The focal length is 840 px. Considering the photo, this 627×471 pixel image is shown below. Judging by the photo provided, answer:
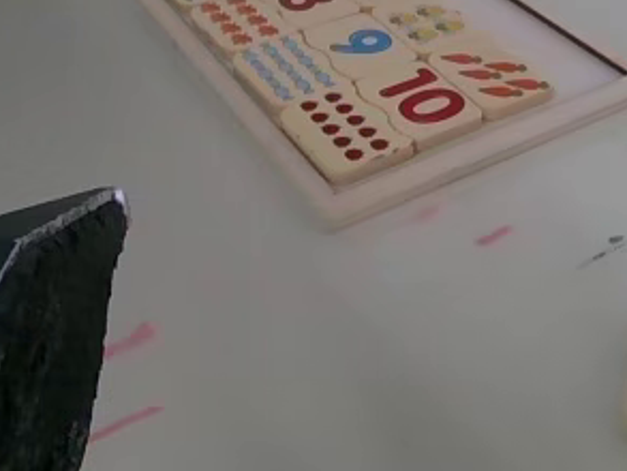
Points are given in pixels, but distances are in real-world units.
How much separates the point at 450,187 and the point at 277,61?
79 mm

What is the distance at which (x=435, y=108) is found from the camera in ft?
0.842

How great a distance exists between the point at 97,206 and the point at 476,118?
0.177 m

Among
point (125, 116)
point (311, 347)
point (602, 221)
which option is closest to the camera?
point (311, 347)

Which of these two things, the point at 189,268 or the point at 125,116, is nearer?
the point at 189,268

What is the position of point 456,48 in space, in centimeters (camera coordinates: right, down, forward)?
(4.9, -6.4, 28.1)

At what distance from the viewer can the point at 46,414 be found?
7.8cm

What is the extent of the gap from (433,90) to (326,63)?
1.50 inches

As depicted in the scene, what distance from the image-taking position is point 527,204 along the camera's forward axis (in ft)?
0.764

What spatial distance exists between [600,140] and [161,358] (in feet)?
0.480

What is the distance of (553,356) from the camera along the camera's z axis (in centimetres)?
19.6

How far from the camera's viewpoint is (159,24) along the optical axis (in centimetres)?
30.3

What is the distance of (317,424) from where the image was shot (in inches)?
7.27

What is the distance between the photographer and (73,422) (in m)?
0.085

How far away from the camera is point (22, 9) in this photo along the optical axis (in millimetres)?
313

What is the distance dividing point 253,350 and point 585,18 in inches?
7.37

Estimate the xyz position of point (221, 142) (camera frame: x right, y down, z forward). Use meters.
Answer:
(-0.028, -0.028, 0.254)

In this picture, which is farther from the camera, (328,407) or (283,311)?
(283,311)

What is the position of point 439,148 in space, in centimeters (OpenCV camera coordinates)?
(3.8, -2.6, 24.8)

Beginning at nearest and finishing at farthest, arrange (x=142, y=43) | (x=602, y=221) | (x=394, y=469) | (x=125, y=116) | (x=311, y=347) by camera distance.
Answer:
(x=394, y=469) < (x=311, y=347) < (x=602, y=221) < (x=125, y=116) < (x=142, y=43)

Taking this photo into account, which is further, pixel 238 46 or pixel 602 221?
pixel 238 46

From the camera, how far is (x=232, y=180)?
9.52 inches

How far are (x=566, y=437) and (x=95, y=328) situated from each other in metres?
0.122
